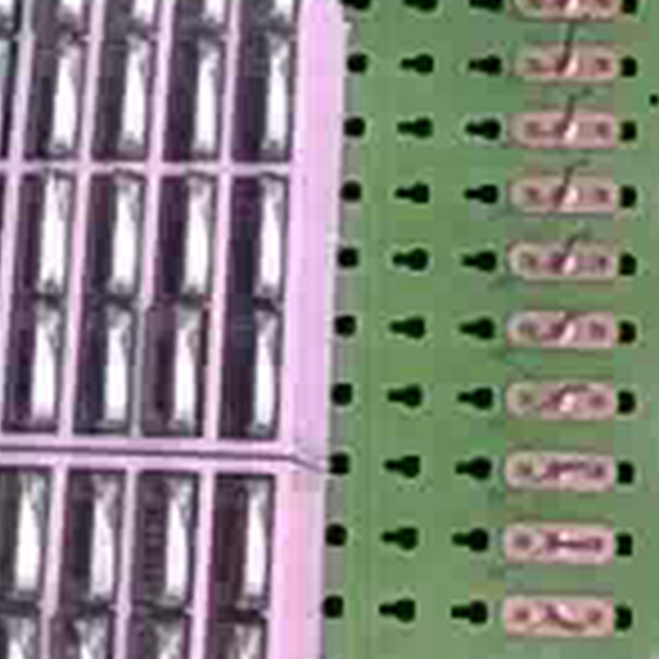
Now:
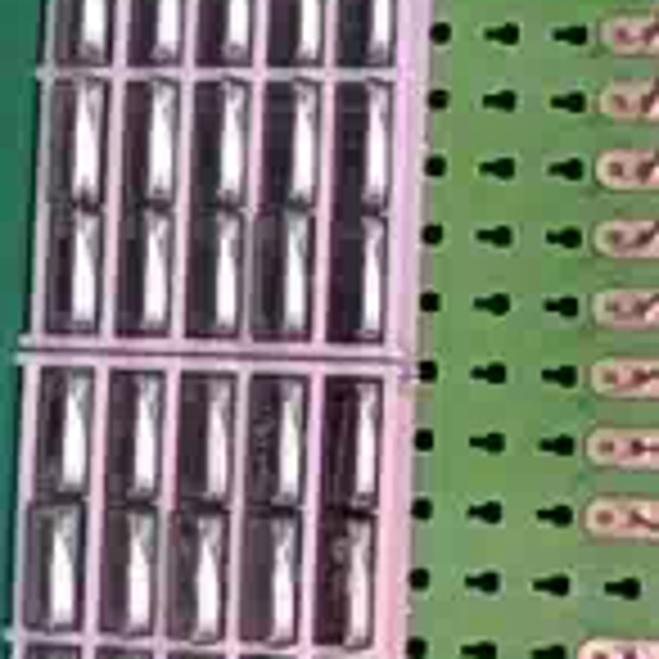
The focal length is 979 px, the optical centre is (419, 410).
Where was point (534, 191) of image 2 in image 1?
[447, 283]
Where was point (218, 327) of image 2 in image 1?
[107, 422]
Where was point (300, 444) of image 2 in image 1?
[188, 543]
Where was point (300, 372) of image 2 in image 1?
[190, 468]
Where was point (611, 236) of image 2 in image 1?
[525, 327]
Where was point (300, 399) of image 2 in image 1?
[189, 497]
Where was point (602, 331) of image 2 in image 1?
[516, 423]
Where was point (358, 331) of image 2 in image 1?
[250, 427]
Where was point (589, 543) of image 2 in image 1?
[505, 642]
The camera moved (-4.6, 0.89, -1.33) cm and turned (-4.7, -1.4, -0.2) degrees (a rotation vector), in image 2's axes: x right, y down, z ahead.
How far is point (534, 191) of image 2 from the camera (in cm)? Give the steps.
Same point in image 1: (447, 283)
Lens distortion: small
Corrected for the turn = (447, 283) rotated by (4.7, 1.4, 0.2) degrees = (472, 200)
Disparity in x = 472 - 534 = -62 px
Pixels from centre = 472 - 419 = 53 px
Depth = (focal length * move right - pixels from centre * move ahead) / disparity = (979 * (-4.6) - 53 * (-1.33)) / (-62) = (-4503.4 - (-70.49)) / (-62) = -4432.91 / (-62) = 71.5 cm
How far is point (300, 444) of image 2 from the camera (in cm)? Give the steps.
Same point in image 1: (188, 543)
Lens distortion: small
Corrected for the turn = (188, 543) rotated by (4.7, 1.4, 0.2) degrees = (214, 461)
Disparity in x = 214 - 300 = -86 px
Pixels from centre = 214 - 419 = -205 px
Depth = (focal length * move right - pixels from centre * move ahead) / disparity = (979 * (-4.6) - (-205) * (-1.33)) / (-86) = (-4503.4 - 272.65) / (-86) = -4776.05 / (-86) = 55.5 cm
